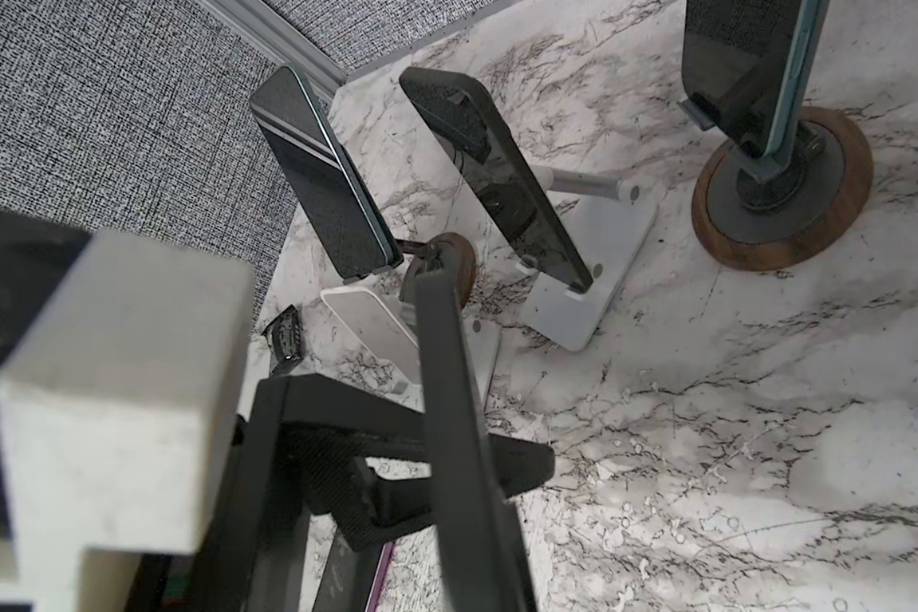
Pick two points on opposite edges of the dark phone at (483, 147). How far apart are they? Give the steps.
Physical span ≈ 14.6 cm
Edge pixels: (429, 69), (584, 291)
Apparent span = √((584 − 429)² + (291 − 69)²) = 271 px
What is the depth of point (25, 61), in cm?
59.1
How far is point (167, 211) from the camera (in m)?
0.706
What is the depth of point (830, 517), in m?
0.245
